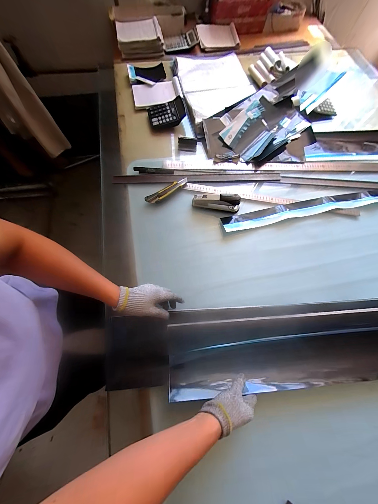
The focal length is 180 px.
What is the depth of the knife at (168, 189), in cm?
60.6
